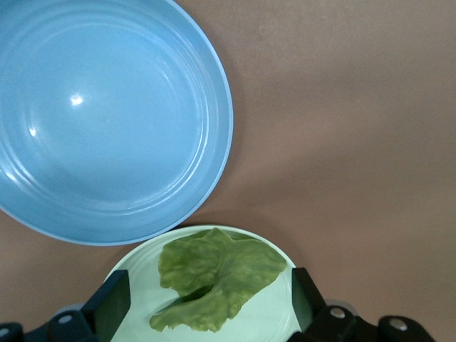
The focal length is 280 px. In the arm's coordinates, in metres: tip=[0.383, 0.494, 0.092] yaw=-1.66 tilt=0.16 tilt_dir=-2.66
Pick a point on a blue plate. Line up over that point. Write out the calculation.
Blue plate: at (116, 107)
Going straight down, the gripper lands at: (208, 223)
Gap right in the picture ≈ -0.069 m
Gap up in the picture ≈ 0.095 m
Picture right, in the arm's axes = (cos(yaw), sin(yaw)) = (cos(-1.66), sin(-1.66)) = (-0.089, -0.996)
Picture up, in the arm's axes = (-sin(yaw), cos(yaw)) = (0.996, -0.089)
Move = gap right × picture right + gap up × picture up = -0.069 × (-0.089, -0.996) + 0.095 × (0.996, -0.089) = (0.101, 0.060) m
Target = tip + move = (0.383, 0.494) + (0.101, 0.060) = (0.484, 0.554) m
Length of the move = √(0.101² + 0.060²) = 0.117 m
Lined up before the move (within 0.02 m)? 0.117 ≥ 0.02, so no
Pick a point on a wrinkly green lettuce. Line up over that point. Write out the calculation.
Wrinkly green lettuce: at (216, 270)
Going straight down, the gripper lands at: (208, 223)
Gap right in the picture ≈ 0.006 m
Gap up in the picture ≈ -0.056 m
Picture right, in the arm's axes = (cos(yaw), sin(yaw)) = (cos(-1.66), sin(-1.66)) = (-0.089, -0.996)
Picture up, in the arm's axes = (-sin(yaw), cos(yaw)) = (0.996, -0.089)
Move = gap right × picture right + gap up × picture up = 0.006 × (-0.089, -0.996) + (-0.056) × (0.996, -0.089) = (-0.056, -0.001) m
Target = tip + move = (0.383, 0.494) + (-0.056, -0.001) = (0.327, 0.493) m
Length of the move = √((-0.056)² + (-0.001)²) = 0.056 m
Lined up before the move (within 0.02 m)? 0.056 ≥ 0.02, so no
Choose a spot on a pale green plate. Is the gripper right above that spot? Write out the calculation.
Pale green plate: at (266, 318)
Going straight down, the gripper lands at: (208, 223)
Gap right in the picture ≈ 0.057 m
Gap up in the picture ≈ -0.116 m
Picture right, in the arm's axes = (cos(yaw), sin(yaw)) = (cos(-1.66), sin(-1.66)) = (-0.089, -0.996)
Picture up, in the arm's axes = (-sin(yaw), cos(yaw)) = (0.996, -0.089)
Move = gap right × picture right + gap up × picture up = 0.057 × (-0.089, -0.996) + (-0.116) × (0.996, -0.089) = (-0.121, -0.046) m
Target = tip + move = (0.383, 0.494) + (-0.121, -0.046) = (0.262, 0.448) m
Length of the move = √((-0.121)² + (-0.046)²) = 0.129 m
Lined up (within 0.02 m)? 0.129 ≥ 0.02, so no
